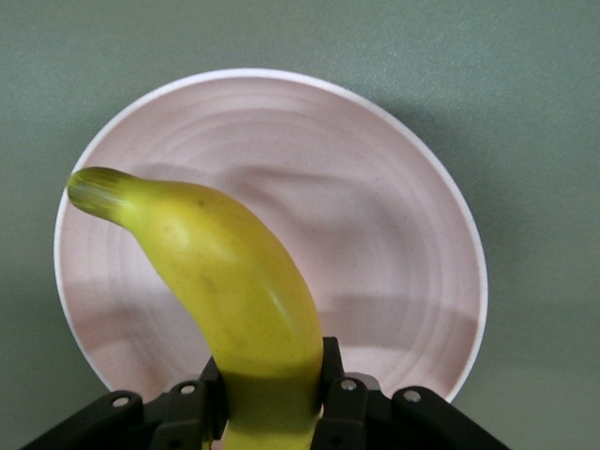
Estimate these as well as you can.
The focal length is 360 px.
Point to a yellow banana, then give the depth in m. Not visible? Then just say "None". column 235, row 292, 0.111 metres
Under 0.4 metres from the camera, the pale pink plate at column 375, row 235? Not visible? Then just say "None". yes
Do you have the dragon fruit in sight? no
